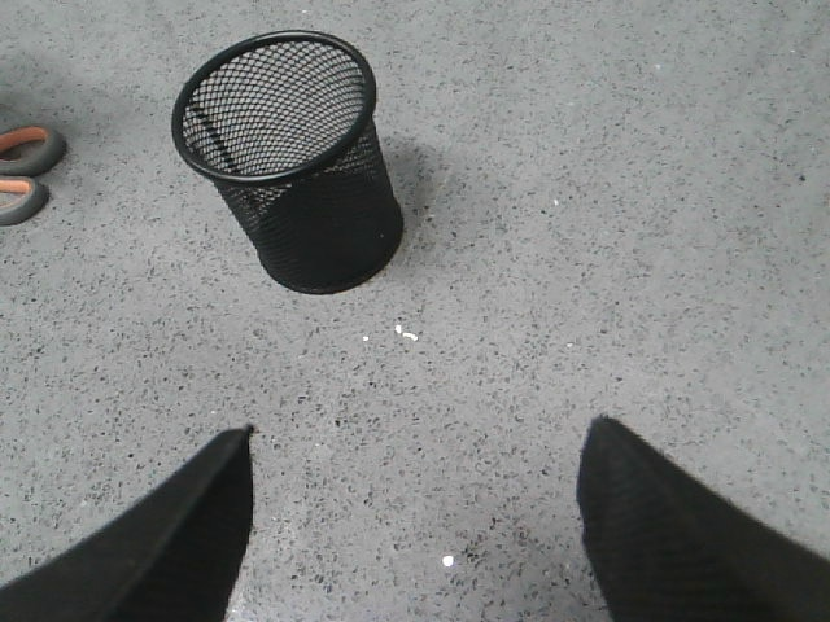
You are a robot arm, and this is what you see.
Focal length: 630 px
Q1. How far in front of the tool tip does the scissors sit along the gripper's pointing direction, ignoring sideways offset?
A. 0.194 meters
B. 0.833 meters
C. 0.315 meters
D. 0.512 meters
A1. C

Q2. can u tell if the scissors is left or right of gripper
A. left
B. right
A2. A

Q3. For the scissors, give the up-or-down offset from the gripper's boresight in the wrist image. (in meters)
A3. up: 0.012 meters

